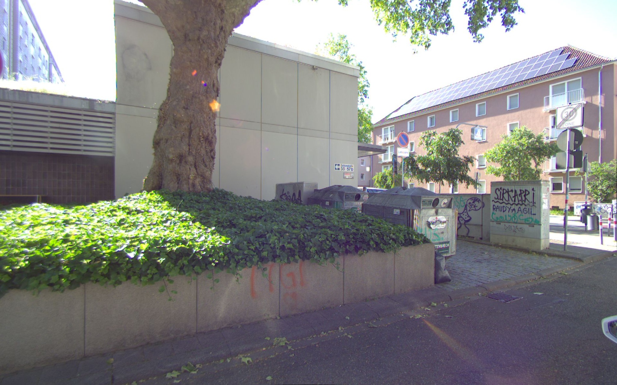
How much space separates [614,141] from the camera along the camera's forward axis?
26571 millimetres

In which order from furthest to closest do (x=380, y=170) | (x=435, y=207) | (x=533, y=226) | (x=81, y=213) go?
(x=380, y=170)
(x=533, y=226)
(x=435, y=207)
(x=81, y=213)

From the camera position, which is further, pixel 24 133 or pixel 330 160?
pixel 330 160

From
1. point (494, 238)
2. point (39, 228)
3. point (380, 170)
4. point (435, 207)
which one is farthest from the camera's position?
point (380, 170)

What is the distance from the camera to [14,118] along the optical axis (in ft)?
29.4

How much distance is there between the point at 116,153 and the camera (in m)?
10.2

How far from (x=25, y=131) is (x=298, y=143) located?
8934mm

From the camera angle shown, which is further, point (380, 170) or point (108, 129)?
point (380, 170)

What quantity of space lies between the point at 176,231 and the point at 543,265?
24.9ft

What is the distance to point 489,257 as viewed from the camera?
7.65m

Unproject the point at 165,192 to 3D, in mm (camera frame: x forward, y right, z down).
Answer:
(6258, -2872, -56)

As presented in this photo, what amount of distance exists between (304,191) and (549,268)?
20.4 feet

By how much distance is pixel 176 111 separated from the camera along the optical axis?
21.6 feet

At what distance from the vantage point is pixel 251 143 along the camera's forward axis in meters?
12.5

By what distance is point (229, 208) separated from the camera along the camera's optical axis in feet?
19.4

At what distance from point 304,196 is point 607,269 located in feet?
23.7

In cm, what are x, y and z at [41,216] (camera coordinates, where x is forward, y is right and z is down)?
(403, -343, 26)

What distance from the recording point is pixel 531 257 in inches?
304

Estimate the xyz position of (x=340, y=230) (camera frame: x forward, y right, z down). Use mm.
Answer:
(4665, 431, 507)

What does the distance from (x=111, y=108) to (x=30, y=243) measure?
8.51 meters

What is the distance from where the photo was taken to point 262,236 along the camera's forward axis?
4009 millimetres

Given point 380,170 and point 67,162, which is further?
point 380,170

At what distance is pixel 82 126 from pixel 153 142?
4.85m
